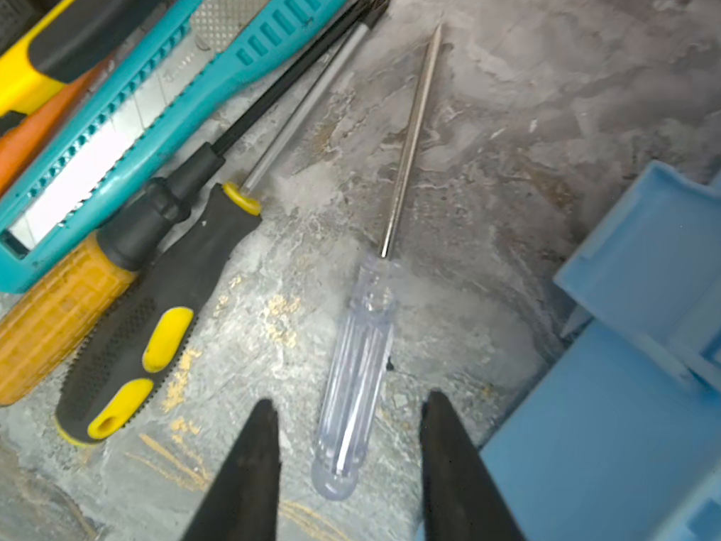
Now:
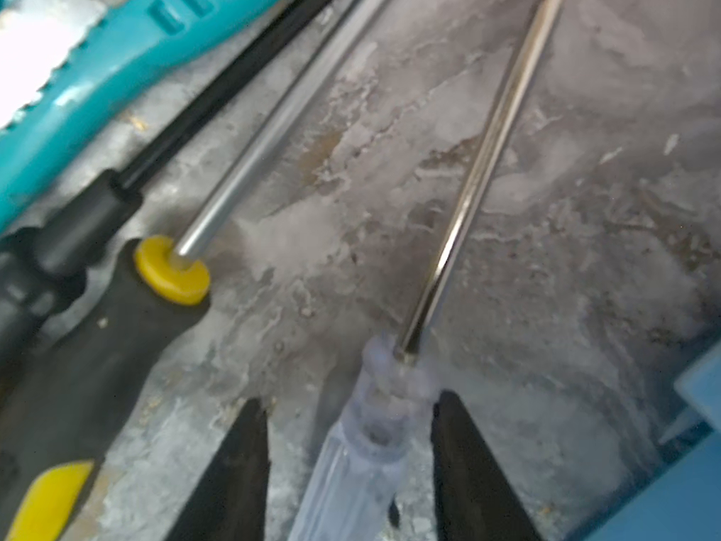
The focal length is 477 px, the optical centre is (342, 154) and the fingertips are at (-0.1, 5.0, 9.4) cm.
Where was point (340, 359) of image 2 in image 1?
[340, 269]
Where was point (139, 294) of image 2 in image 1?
[226, 203]
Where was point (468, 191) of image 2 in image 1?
[409, 154]
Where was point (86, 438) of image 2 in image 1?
[192, 291]
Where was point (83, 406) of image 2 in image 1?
[192, 270]
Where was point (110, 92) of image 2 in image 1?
[214, 97]
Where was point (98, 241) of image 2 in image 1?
[202, 180]
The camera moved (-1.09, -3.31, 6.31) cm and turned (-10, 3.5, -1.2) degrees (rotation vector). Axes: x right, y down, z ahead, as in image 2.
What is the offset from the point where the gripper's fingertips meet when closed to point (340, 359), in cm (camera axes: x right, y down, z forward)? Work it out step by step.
Match in image 1: (340, 269)
Lens distortion: small
With the camera's turn undone = (340, 269) rotated by (10, -3.5, 1.2) degrees = (310, 183)
Disparity in y = 183 - 359 = -176 px
Pixels from centre = 183 - 154 = 29 px
Depth = (focal length * move down - pixels from centre * move ahead) / disparity = (477 * (-3.31) - 29 * 6.31) / (-176) = (-1578.87 - 182.99) / (-176) = -1761.86 / (-176) = 10.0 cm
Right of the camera ~ 0.0 cm
Down from the camera ~ 4.0 cm
Offset = (right, down, depth) - fingertips = (0.0, 4.0, 10.0) - (-0.1, 5.0, 9.4) = (0.1, -1.0, 0.6) cm
Is that point where the fingertips would close? maybe
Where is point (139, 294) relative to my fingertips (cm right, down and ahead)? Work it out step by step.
Match in image 1: (226, 203)
Lens distortion: small
With the camera's turn undone = (226, 203) rotated by (10, -3.5, 1.2) degrees = (195, 117)
Disparity in y = 117 - 294 = -177 px
Pixels from centre = 117 - 154 = -37 px
Depth = (focal length * move down - pixels from centre * move ahead) / disparity = (477 * (-3.31) - (-37) * 6.31) / (-177) = (-1578.87 - (-233.47)) / (-177) = -1345.4 / (-177) = 7.6 cm
Right of the camera = (x - centre x) * depth / focal length = (139 - 342) * 7.6 / 477 = -3.2 cm
Down from the camera = (y - centre y) * depth / focal length = (294 - 154) * 7.6 / 477 = 2.2 cm
Offset = (right, down, depth) - fingertips = (-3.2, 2.2, 7.6) - (-0.1, 5.0, 9.4) = (-3.1, -2.8, -1.8) cm
Is that point where the fingertips would close? no
